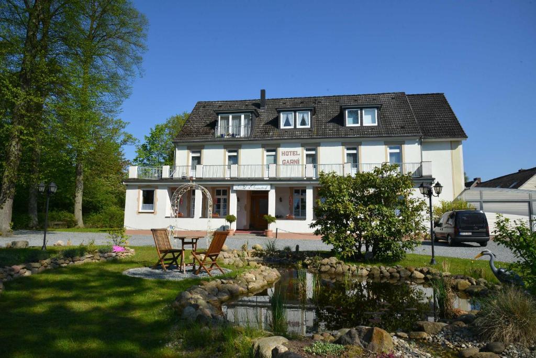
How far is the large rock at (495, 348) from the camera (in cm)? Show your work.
Endpoints: (484, 346), (505, 350)
True span ≈ 23.8 cm
Span in pixels = √((505 - 484)² + (350 - 346)²) = 21 px
Focal length ≈ 350 px
Depth = focal length × true span / span in pixels = 350 × 23.8 / 21 = 396.7 cm
